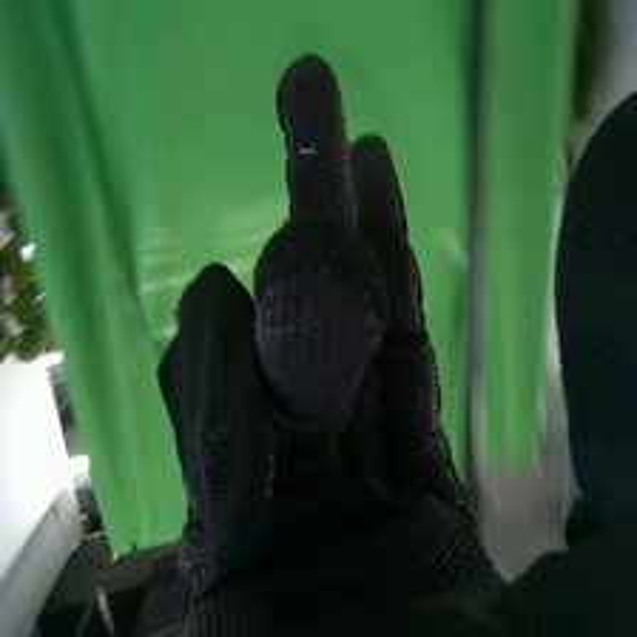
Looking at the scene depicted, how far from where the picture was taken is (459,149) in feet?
3.850

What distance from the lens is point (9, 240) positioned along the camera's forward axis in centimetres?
219.6

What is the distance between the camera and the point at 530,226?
1266 mm

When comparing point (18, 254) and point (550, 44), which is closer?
point (550, 44)

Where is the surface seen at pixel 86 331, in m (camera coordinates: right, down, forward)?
(-0.831, 0.030, 1.127)

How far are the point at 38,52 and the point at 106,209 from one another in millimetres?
299

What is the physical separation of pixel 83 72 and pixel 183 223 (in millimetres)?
389

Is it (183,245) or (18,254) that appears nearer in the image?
(183,245)

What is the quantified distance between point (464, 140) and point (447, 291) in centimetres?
32.6

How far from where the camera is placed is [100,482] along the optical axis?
47.79 inches

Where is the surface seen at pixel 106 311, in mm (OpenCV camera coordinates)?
(-764, -10, 1133)

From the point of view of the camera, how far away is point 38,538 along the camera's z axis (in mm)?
2631

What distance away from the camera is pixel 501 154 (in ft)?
3.934

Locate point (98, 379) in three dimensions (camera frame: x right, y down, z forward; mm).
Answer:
(-812, 129, 1158)

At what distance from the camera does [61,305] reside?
42.78 inches

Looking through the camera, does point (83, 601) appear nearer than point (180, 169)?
No

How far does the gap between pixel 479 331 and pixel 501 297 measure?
0.391 feet

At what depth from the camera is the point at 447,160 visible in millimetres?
1173

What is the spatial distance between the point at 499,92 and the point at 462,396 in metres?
0.693

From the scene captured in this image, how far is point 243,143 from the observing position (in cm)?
109.2

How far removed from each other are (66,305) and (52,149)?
11.44 inches
